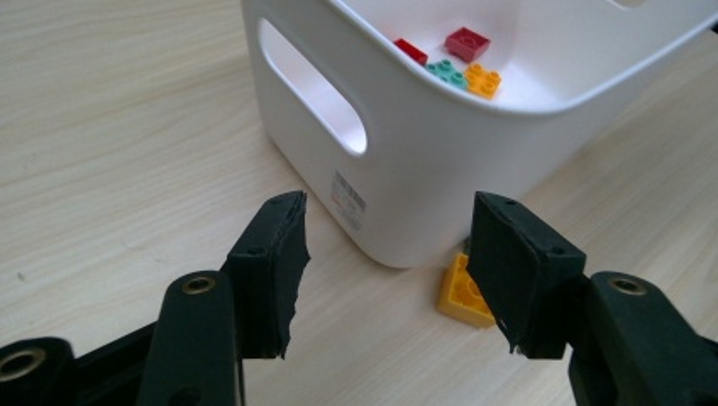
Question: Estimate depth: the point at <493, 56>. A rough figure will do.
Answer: 35 centimetres

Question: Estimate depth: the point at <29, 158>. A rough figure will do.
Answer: 24 centimetres

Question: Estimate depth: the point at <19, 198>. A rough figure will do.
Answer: 22 centimetres

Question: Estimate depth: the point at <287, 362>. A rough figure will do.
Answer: 20 centimetres

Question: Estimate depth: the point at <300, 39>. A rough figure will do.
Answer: 15 centimetres

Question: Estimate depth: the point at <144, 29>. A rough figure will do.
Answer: 32 centimetres

